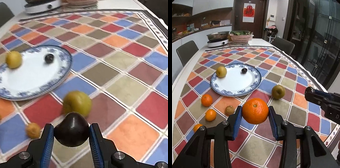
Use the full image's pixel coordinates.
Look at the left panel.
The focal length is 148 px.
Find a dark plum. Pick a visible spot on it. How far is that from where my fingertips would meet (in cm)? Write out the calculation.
Where the fingertips would meet: pixel (72, 128), depth: about 12.9 cm
Dark plum: pixel (72, 132), depth: about 10.7 cm
Ahead = object depth - fingertip depth = 10.7 - 12.9 = -2.2 cm
Right of the fingertips: about 0.0 cm
Down from the fingertips: about -0.4 cm
Distance = sqrt(ahead^2 + right^2 + down^2) = sqrt((-2.2)^2 + 0.0^2 + (-0.4)^2) = 2.2 cm
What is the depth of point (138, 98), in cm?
26.4
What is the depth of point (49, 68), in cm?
36.9
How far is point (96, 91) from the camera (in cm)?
29.3
